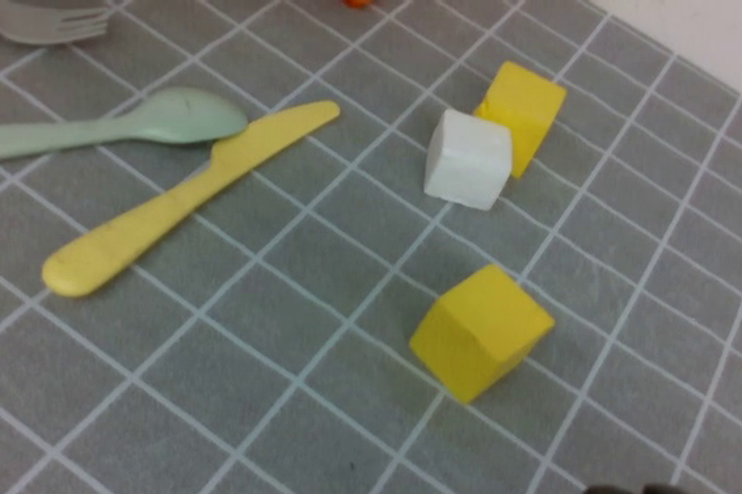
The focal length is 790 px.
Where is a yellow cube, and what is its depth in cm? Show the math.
Location: (481, 328)
Endpoints: (435, 374), (521, 288)
Apparent span = sqrt((521 - 435)^2 + (374 - 288)^2) = 122 px
Actual span: about 4.9 cm
Depth = focal length * actual span / apparent span = 790 * 4.9 / 122 = 31.7 cm
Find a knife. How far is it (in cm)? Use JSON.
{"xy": [93, 258], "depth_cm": 30.9}
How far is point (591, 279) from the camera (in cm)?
38.4
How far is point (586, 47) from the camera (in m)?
0.492
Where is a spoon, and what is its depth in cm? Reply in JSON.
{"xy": [181, 114], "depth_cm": 36.2}
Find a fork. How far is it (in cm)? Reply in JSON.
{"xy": [21, 22], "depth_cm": 38.1}
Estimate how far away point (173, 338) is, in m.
0.309
